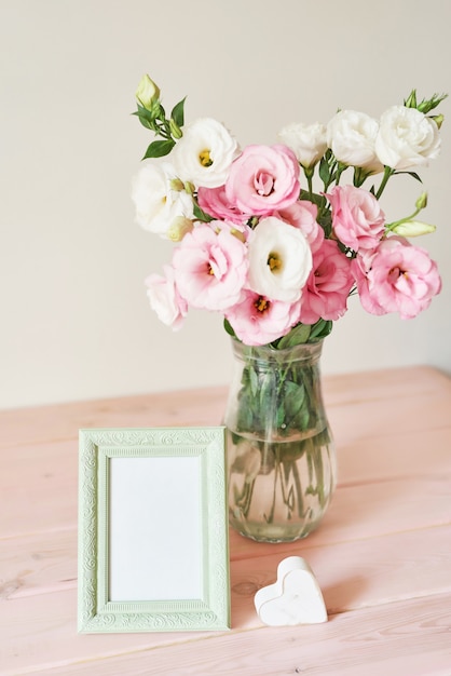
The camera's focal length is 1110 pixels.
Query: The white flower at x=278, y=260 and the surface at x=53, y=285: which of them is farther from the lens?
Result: The surface at x=53, y=285
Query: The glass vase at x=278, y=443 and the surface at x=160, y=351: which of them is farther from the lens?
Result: The surface at x=160, y=351
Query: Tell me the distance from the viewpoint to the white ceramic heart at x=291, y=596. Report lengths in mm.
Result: 1046 millimetres
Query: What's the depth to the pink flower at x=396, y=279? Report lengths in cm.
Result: 102.3 centimetres
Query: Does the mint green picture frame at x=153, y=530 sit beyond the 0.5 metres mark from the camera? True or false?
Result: True
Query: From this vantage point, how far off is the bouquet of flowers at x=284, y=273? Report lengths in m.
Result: 0.966 metres
